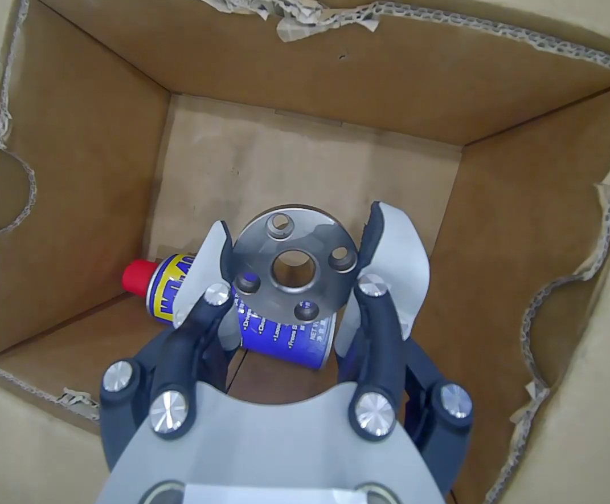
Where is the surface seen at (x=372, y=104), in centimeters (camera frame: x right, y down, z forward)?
(4.8, -10.6, 18.8)

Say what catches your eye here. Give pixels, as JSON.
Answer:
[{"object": "round metal flange", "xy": [291, 267]}]

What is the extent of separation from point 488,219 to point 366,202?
10.0cm

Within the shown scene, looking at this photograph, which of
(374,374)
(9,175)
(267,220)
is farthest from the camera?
(9,175)

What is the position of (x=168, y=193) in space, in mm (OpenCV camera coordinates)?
(-143, -60, 268)

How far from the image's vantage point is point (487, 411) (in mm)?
146

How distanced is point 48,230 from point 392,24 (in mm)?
236

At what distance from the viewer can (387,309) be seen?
81 millimetres

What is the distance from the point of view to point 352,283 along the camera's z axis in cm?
11.2

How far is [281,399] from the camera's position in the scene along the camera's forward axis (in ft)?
0.647

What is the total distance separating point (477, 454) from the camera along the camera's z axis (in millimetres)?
145

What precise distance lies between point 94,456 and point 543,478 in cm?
22.2

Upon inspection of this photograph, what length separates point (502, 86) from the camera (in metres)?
0.131

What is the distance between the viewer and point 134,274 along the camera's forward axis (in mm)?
237

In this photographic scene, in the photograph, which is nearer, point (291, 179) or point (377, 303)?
point (377, 303)

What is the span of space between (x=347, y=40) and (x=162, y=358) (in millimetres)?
149

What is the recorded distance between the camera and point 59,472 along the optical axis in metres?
0.141

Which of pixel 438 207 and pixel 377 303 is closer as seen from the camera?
pixel 377 303
